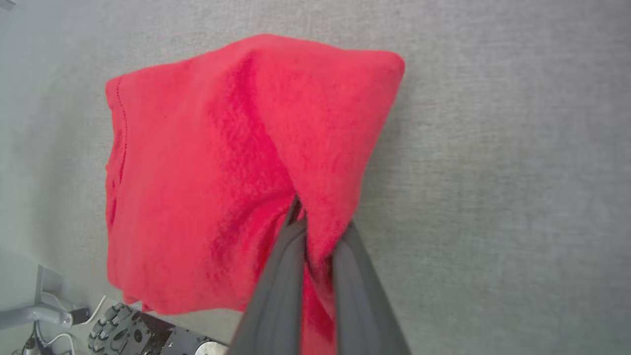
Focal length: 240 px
From this vantage point, how far off is the point at <425, 311>?
(1) 206 millimeters
(2) 83 millimeters
(3) 131 millimeters
(3) 131 millimeters
In this image, is the point at <397, 167> over 60 millimeters away from the camera?
(1) No
(2) Yes
(2) Yes
dist the point at <425, 311> to the point at <64, 209>?
(1) 228 millimeters
(2) 355 millimeters
(2) 355 millimeters
If you stretched a string from the point at <426, 293> straight to the point at <149, 342>, how long would it be?
(1) 578 millimeters
(2) 286 millimeters
(1) 578 millimeters
Can you tell if the point at <64, 209> is closer to the camera than the point at <500, 166>?
(1) No
(2) Yes
(1) No
Any idea how far the point at <500, 166> is from the point at <560, 241>?
(1) 45 millimeters
(2) 26 millimeters
(1) 45 millimeters
